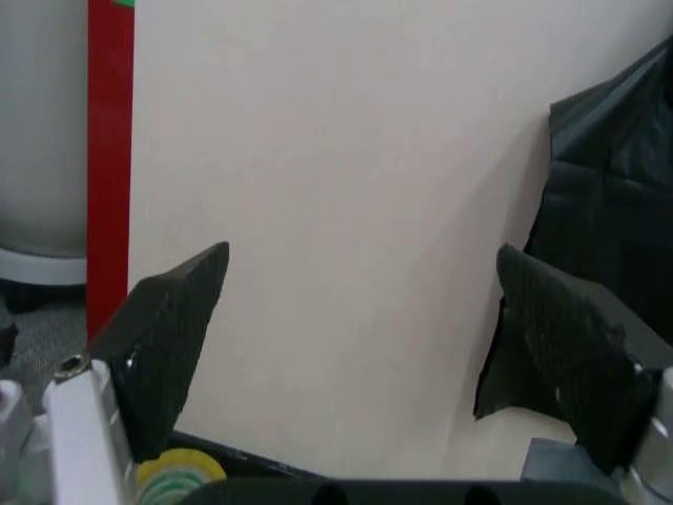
Input: Let me know whether the surface at [361, 442] is farther from the camera than 700 mm. Yes or no?
Output: no
Input: How far does the surface at [293, 43] sit from the surface at [92, 67]? Measure in mm. Reply in plain English.
Output: 414 mm or so.
Input: What's the as-the-crow-flies distance from the surface at [108, 116] to the surface at [481, 438]? Measure in mm. Reply in plain English.
Output: Estimated: 697 mm.
Input: quick q: the surface at [108, 116] farther from cam than the surface at [293, 43]? Yes or no?
Output: yes
